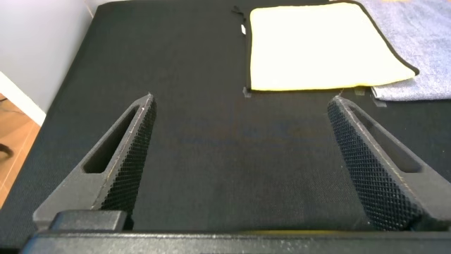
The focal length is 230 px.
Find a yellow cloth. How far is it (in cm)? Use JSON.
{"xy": [321, 50], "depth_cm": 48.8}
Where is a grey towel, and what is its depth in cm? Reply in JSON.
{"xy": [412, 21], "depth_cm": 56.3}
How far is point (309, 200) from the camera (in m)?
0.305
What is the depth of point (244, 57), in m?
0.487
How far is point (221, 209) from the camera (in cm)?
29.7
